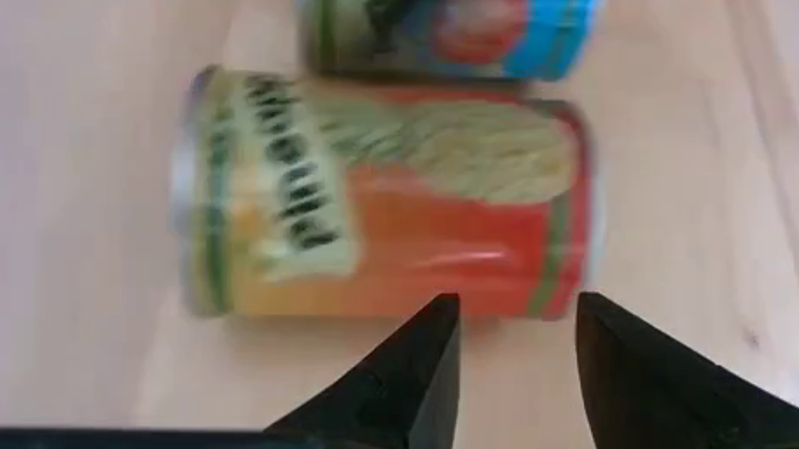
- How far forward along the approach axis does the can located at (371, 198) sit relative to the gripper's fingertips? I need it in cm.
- Approx. 3.3 cm.
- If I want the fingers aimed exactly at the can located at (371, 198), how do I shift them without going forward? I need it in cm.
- Adjust 3.2 cm to the left and 1.3 cm up.
